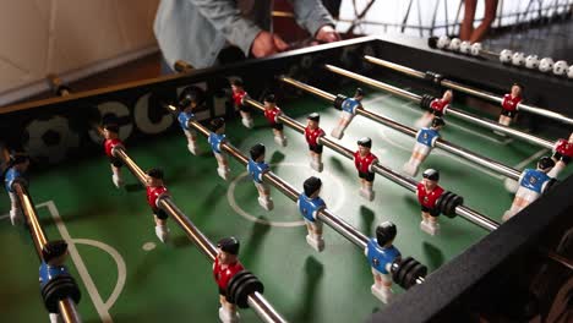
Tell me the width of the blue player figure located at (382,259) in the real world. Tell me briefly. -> 1.5 inches
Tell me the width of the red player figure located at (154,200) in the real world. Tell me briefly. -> 1.3 inches
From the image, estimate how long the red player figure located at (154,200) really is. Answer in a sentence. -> I make the red player figure located at (154,200) about 4.4 inches.
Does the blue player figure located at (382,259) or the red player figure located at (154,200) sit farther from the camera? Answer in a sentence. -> The red player figure is farther.
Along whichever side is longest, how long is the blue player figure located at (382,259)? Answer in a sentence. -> That's around 3.9 inches.
